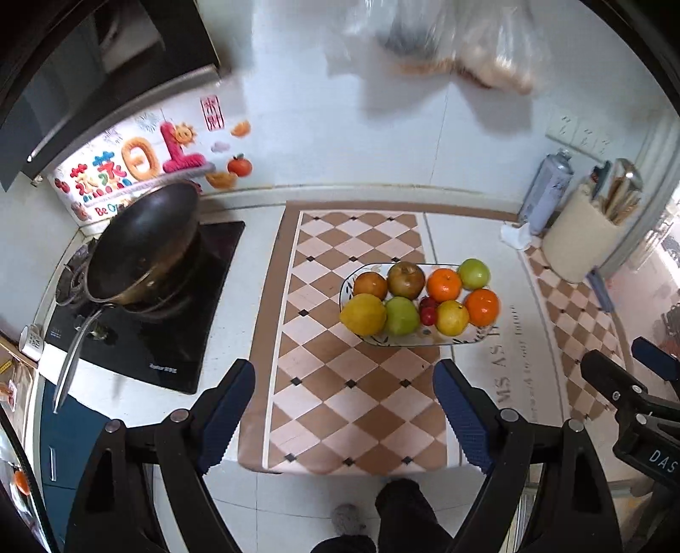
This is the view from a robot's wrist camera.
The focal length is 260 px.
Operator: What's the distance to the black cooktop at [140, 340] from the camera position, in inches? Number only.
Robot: 16.1
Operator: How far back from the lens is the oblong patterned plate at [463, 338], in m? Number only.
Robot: 0.389
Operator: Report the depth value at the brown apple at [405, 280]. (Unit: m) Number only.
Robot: 0.402
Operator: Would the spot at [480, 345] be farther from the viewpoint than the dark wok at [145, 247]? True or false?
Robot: false
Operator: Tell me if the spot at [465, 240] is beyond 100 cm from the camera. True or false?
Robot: false
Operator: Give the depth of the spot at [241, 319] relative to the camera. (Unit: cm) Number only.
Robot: 44.1
